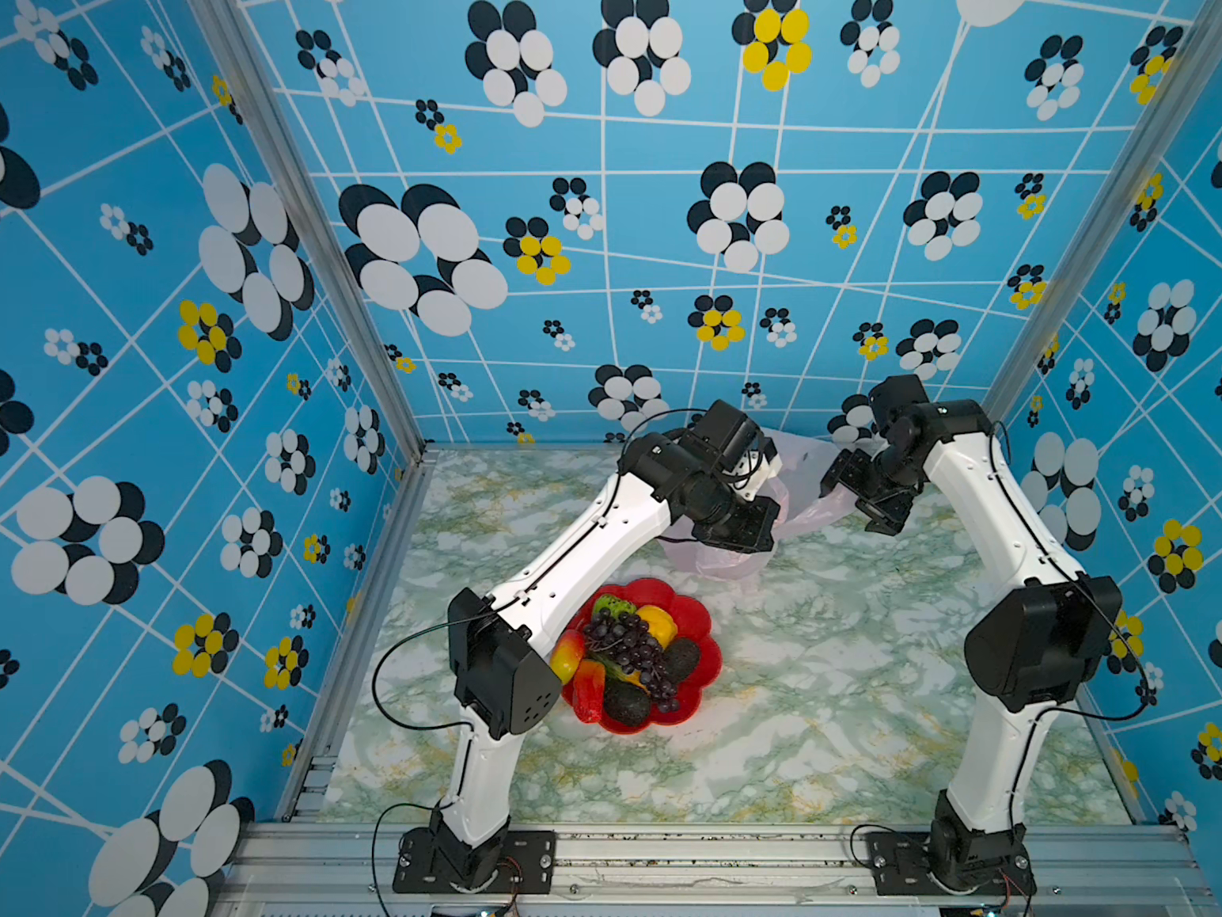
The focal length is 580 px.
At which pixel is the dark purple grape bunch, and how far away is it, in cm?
(624, 637), 84.8 cm
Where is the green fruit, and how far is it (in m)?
(616, 605), 0.915 m
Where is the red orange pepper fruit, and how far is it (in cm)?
(589, 676), 84.2 cm
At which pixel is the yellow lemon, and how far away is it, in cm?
(662, 626), 89.8 cm
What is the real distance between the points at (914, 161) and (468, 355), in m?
0.80
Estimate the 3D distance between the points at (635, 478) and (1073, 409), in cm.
84.1
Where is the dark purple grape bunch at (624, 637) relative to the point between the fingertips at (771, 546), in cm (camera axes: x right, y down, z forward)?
-20.0, 13.8, 7.2
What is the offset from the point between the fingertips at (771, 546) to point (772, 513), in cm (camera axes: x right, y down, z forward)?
-1.6, -4.5, -8.9
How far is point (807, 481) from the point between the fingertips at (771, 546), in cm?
10.9
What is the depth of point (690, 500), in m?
0.57
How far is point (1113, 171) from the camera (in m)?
0.84
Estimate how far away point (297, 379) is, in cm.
88.4
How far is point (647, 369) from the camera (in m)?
1.13
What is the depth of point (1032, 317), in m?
1.02
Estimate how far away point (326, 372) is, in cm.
96.1
